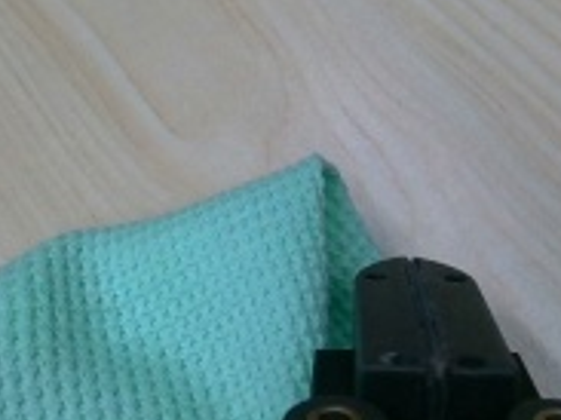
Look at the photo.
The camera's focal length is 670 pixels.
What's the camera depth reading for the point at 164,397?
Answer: 9.3cm
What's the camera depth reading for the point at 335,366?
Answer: 8.1cm
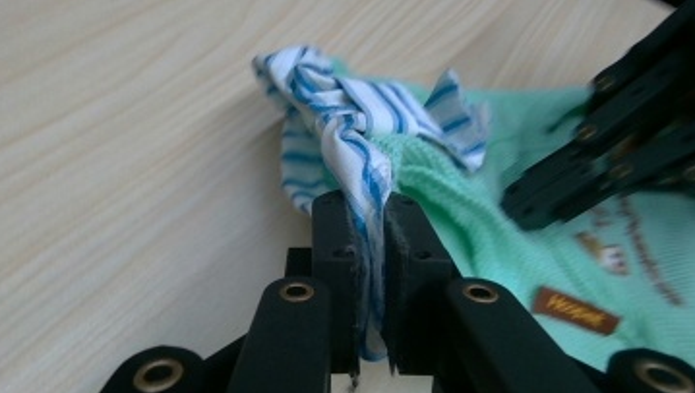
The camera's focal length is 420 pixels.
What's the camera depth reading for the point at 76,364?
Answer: 13.7cm
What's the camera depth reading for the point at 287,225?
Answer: 18.1cm
